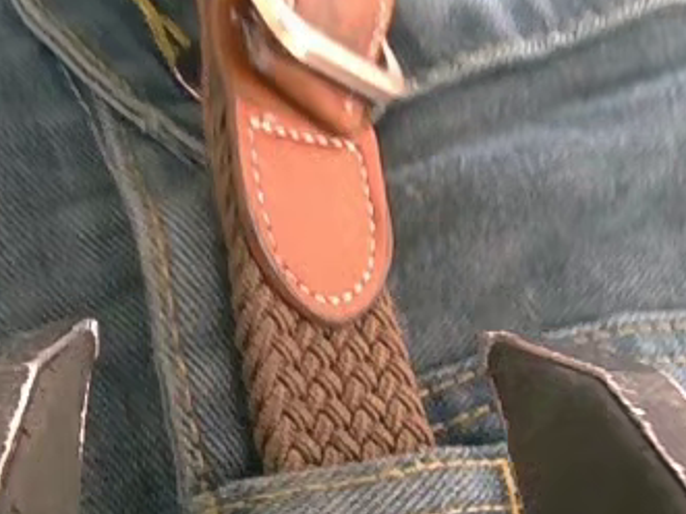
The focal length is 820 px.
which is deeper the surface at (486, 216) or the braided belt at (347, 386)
The surface at (486, 216) is more distant.
